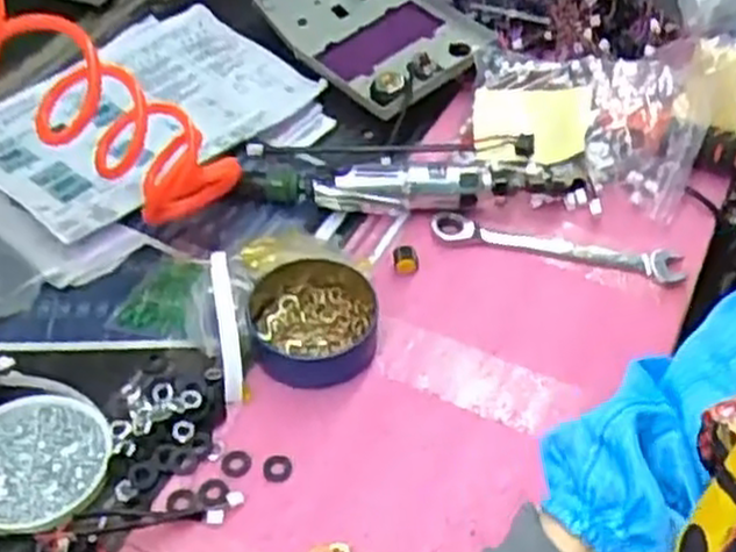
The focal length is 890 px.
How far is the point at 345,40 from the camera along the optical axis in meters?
0.939

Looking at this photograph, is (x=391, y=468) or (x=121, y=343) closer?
(x=391, y=468)

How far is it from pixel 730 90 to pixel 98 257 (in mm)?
579

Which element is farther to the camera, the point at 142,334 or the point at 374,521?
the point at 142,334

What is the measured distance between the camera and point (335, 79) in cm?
88.9

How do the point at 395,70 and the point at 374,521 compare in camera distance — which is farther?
the point at 395,70

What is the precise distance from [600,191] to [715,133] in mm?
137

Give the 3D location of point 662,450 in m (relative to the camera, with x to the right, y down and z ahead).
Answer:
(0.134, 0.080, 0.395)

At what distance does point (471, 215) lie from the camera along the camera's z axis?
2.550 ft

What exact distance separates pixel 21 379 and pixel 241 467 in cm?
17.7

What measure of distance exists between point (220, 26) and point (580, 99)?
0.391 metres

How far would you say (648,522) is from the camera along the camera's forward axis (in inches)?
14.58

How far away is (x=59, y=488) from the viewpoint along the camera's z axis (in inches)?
24.37

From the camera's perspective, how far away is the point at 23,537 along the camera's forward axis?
597 millimetres

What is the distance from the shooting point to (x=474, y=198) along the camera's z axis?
0.778m

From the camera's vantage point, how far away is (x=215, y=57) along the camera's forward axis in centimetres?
95.5

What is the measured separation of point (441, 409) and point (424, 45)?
1.321ft

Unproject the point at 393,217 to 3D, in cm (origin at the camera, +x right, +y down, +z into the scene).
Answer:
(2.3, -5.0, 77.2)

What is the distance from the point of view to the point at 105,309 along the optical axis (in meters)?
0.726

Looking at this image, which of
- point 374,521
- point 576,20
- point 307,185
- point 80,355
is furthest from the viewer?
point 576,20

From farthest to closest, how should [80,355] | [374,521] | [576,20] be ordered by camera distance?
[576,20] > [80,355] > [374,521]

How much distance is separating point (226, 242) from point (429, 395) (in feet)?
0.753

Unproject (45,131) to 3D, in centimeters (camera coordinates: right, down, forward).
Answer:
(-21.7, -9.8, 64.1)
